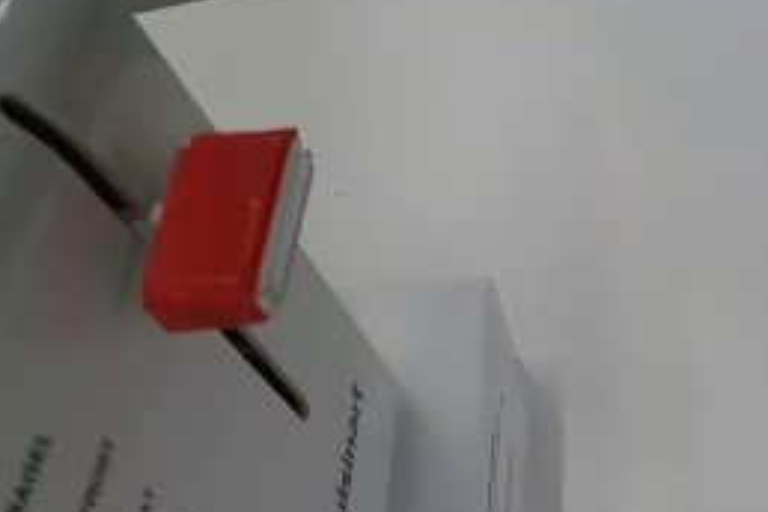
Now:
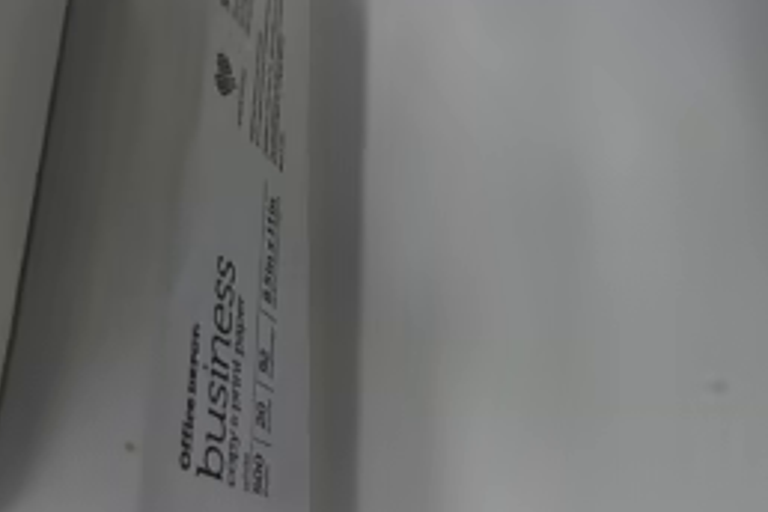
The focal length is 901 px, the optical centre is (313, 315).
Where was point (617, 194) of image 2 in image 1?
out of view
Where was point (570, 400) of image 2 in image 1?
out of view
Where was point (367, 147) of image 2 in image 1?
out of view
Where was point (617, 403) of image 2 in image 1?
out of view
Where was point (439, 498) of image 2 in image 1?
out of view
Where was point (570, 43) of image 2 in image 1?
out of view
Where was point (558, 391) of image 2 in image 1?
out of view
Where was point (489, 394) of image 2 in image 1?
out of view
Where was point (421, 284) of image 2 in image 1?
out of view
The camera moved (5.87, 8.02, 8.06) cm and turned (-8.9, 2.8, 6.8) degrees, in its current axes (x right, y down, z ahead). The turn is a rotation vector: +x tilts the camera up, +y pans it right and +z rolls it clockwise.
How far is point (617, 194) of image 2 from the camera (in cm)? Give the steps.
Match in image 1: out of view, so can't triangulate
Depth ≈ 18.3 cm
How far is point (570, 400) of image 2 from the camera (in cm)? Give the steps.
Match in image 1: out of view, so can't triangulate
Depth ≈ 17.2 cm
